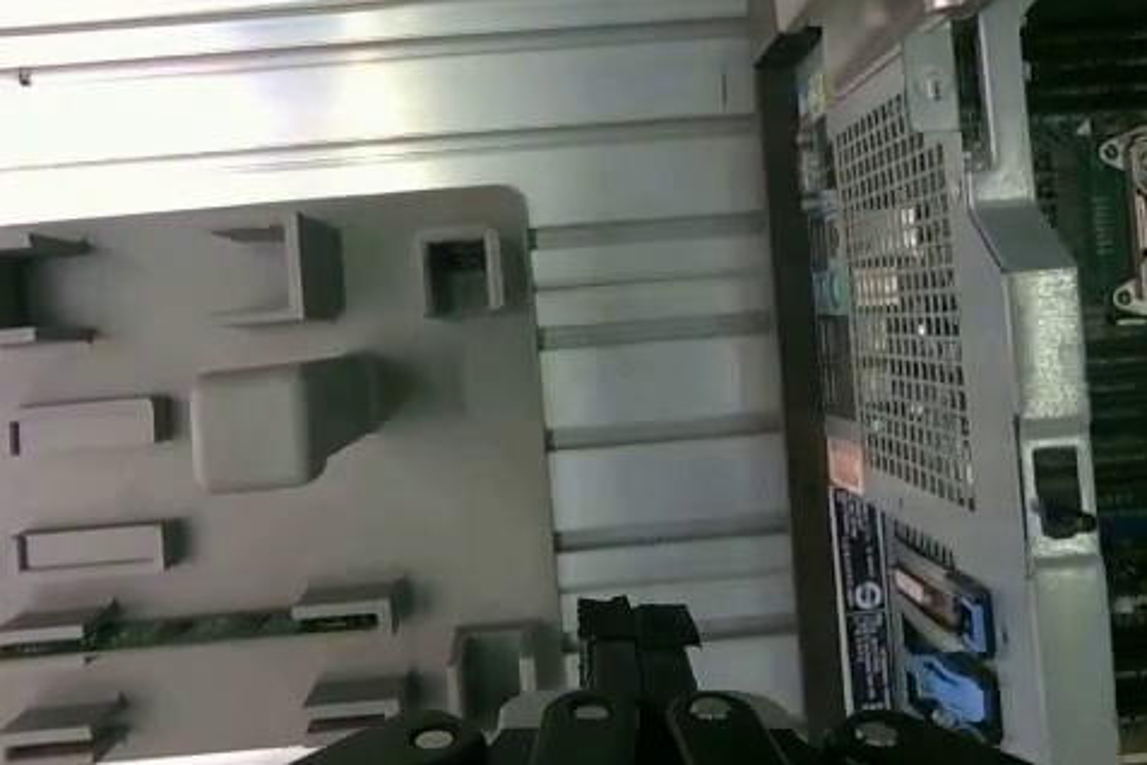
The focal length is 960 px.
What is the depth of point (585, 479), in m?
0.374
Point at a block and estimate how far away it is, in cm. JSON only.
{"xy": [104, 424], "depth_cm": 35.3}
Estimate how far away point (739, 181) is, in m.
0.379
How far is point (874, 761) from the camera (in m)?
0.108
